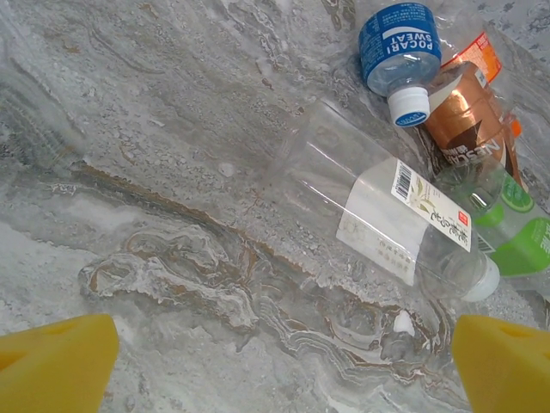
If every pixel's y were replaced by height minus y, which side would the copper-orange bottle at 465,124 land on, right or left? Right.
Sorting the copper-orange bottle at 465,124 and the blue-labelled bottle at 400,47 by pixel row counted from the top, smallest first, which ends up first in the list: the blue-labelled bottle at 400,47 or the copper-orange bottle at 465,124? The blue-labelled bottle.
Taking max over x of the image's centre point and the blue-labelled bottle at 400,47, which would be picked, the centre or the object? The object.
